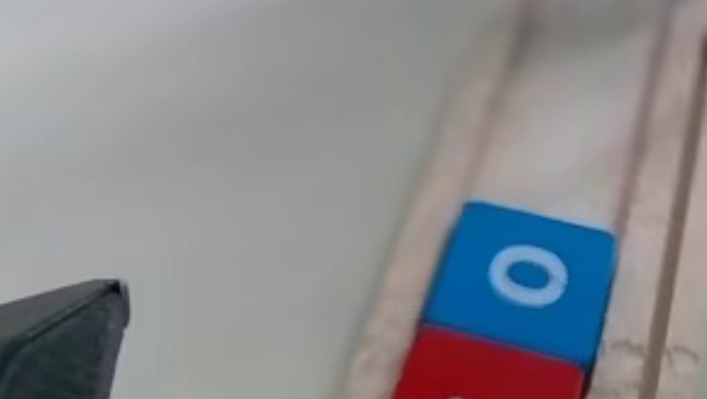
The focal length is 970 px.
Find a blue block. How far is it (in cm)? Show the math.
Pixel: (522, 280)
Edge pixels: (444, 257), (604, 301)
Span in pixels = √((604 − 444)² + (301 − 257)²) = 166 px
True span ≈ 3.3 cm
Depth = focal length × true span ÷ span in pixels = 970 × 3.3 ÷ 166 = 19.3 cm
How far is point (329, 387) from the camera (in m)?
0.185
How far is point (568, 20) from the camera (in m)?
0.247
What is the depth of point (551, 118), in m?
0.228
